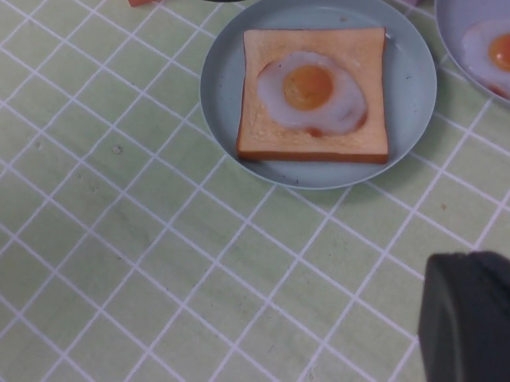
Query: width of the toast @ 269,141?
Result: 11.1 centimetres
